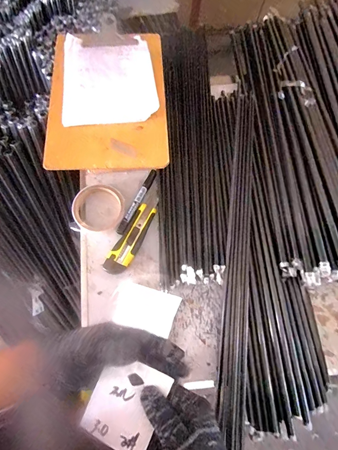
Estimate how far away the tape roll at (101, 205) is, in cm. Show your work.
Opposite edges: (71, 208), (124, 208)
True size across the view ≈ 9.7 cm
Size in the image = 124 - 71 = 53 px
Focal length ≈ 300 px
Distance = focal length · true size / size in the image = 300 · 9.7 / 53 = 54.9 cm
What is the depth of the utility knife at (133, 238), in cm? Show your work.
Opposite edges: (156, 204), (111, 274)
True size across the view ≈ 14.7 cm
Size in the image = √((156 - 111)² + (274 - 204)²) = 83 px
Distance = focal length · true size / size in the image = 300 · 14.7 / 83 = 53.1 cm
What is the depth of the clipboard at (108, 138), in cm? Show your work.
Opposite edges: (141, 34), (141, 170)
True size across the view ≈ 23.0 cm
Size in the image = 170 - 34 = 136 px
Distance = focal length · true size / size in the image = 300 · 23.0 / 136 = 50.7 cm
